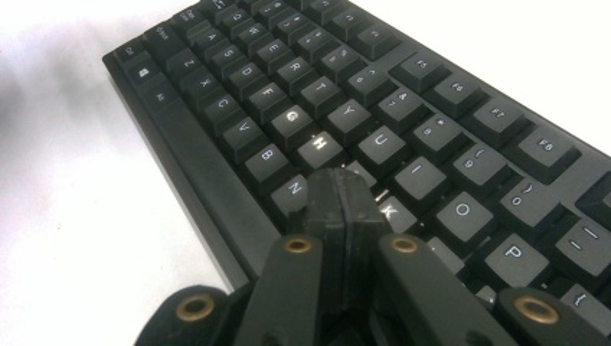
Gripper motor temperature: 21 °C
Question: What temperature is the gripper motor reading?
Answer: The gripper motor is reading 21 °C.

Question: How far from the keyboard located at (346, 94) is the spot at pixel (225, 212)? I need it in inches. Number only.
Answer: 2.9

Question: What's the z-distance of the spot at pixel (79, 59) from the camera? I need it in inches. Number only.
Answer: 8.1

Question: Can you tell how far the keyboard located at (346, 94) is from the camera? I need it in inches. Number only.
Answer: 5.5

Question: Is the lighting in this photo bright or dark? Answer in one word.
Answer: Bright

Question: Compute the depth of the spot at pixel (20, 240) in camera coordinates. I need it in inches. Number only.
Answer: 5.6

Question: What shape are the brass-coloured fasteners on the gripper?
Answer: Round, like small rings

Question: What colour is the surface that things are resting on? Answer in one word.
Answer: White

